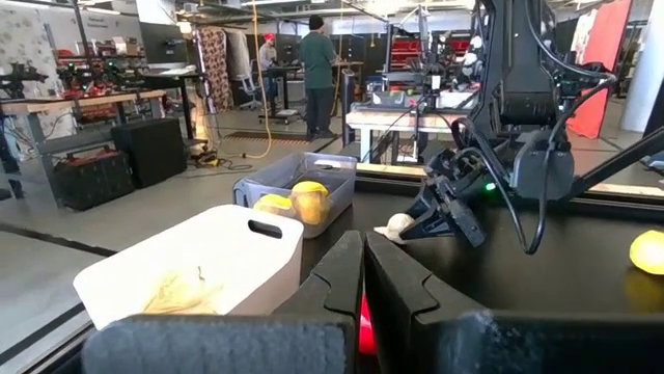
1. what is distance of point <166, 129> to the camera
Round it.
It's 340cm away.
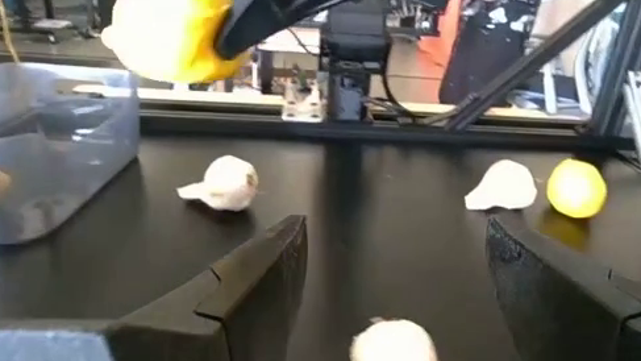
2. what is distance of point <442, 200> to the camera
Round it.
It's 40cm away.
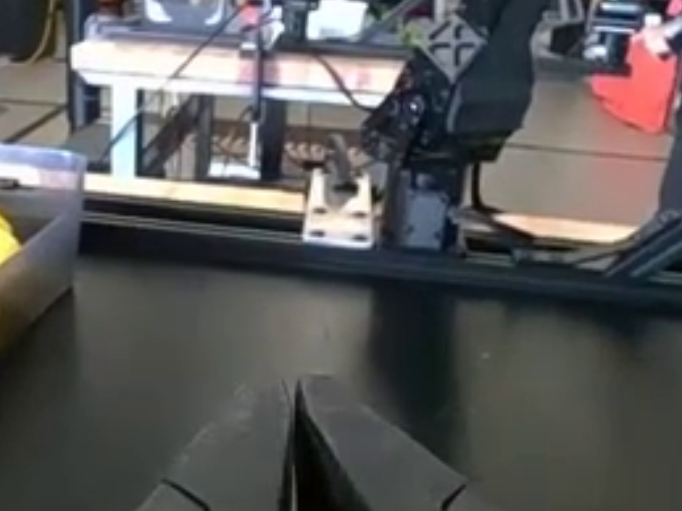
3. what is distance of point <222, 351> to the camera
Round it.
It's 48cm away.
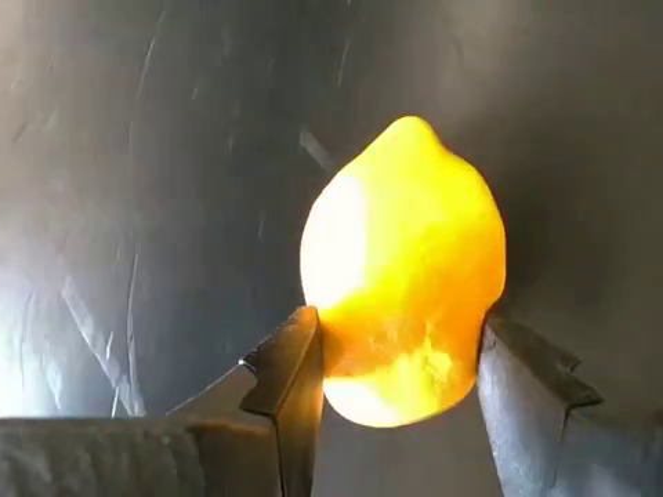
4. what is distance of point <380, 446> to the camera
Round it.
It's 16cm away.
